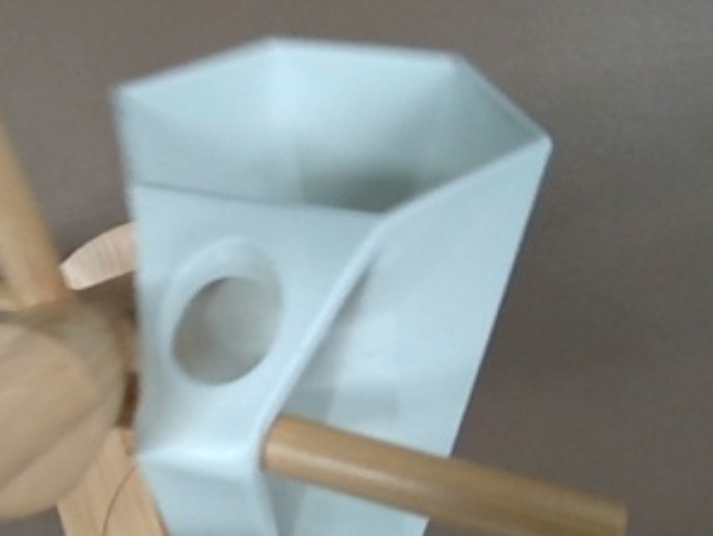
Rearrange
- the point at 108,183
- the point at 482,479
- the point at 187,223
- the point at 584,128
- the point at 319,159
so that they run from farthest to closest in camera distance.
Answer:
the point at 584,128, the point at 108,183, the point at 319,159, the point at 187,223, the point at 482,479

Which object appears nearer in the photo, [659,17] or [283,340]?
[283,340]

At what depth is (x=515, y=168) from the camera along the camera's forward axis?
16.6cm

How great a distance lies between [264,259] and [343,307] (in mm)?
15

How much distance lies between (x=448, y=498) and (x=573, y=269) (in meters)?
0.306

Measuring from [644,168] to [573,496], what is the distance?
32.2 cm

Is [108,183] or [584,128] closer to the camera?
[108,183]

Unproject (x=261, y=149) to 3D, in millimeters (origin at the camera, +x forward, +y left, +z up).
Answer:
(202, 21, 26)

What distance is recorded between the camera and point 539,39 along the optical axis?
16.54 inches

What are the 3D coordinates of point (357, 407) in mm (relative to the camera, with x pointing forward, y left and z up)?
(162, 0, -25)

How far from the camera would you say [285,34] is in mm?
404

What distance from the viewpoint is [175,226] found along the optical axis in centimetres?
15.5

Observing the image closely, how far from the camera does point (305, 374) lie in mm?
151

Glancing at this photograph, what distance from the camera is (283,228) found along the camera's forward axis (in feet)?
0.501

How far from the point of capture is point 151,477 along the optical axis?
0.140m

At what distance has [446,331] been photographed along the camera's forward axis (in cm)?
16.9

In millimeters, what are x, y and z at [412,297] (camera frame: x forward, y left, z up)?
(161, -9, -5)

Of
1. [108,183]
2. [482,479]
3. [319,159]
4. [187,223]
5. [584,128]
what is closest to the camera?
[482,479]

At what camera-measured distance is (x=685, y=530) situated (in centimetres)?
43.6

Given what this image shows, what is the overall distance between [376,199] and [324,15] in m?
0.225

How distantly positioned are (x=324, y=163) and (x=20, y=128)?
0.233 m

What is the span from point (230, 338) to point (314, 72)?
78mm
